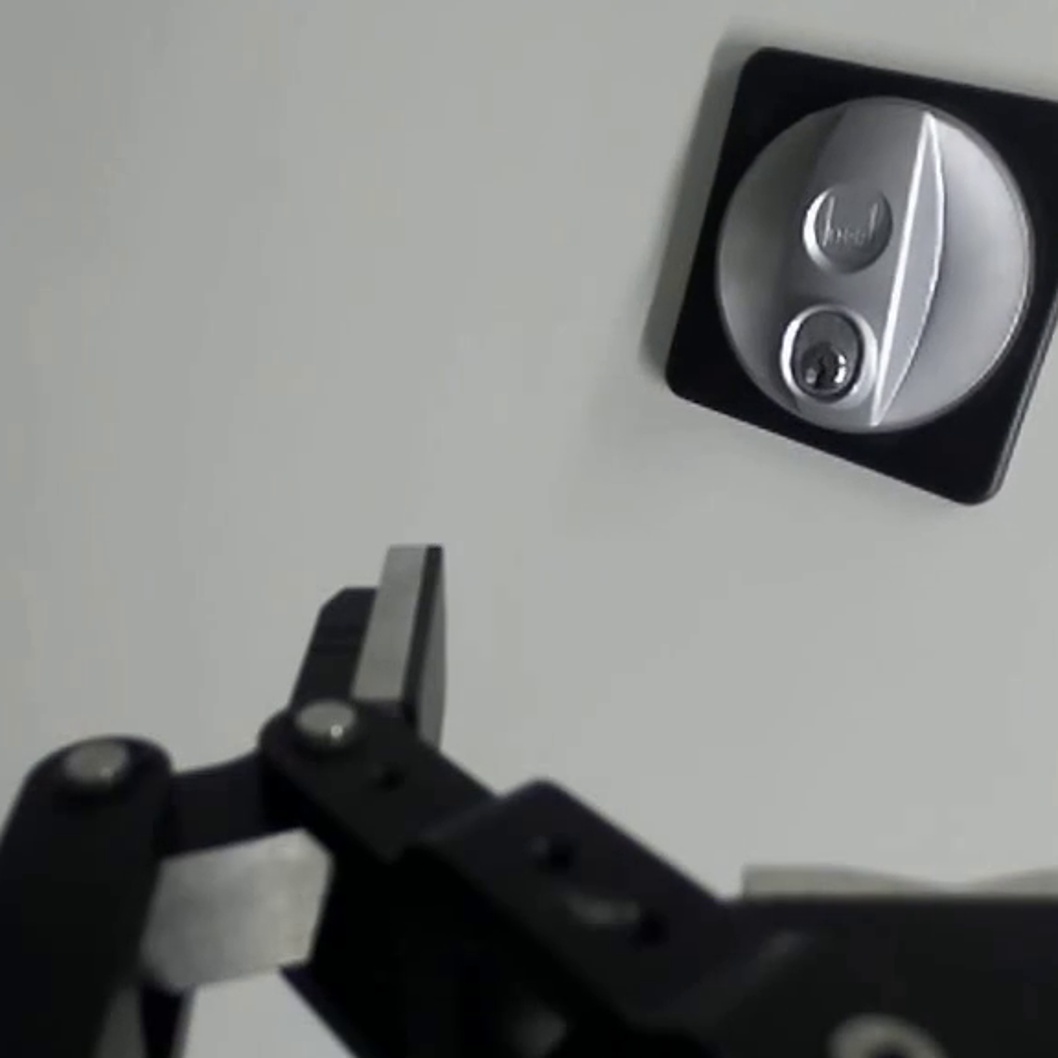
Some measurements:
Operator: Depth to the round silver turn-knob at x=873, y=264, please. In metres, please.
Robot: Approximately 0.287 metres.
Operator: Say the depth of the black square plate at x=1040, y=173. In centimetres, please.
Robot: Approximately 27.7 centimetres.
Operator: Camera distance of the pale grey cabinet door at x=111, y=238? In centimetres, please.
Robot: Approximately 46.4 centimetres.
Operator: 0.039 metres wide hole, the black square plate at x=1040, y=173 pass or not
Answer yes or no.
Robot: No.
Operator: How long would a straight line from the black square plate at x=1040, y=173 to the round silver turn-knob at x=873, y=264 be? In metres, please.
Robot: Approximately 0.040 metres.
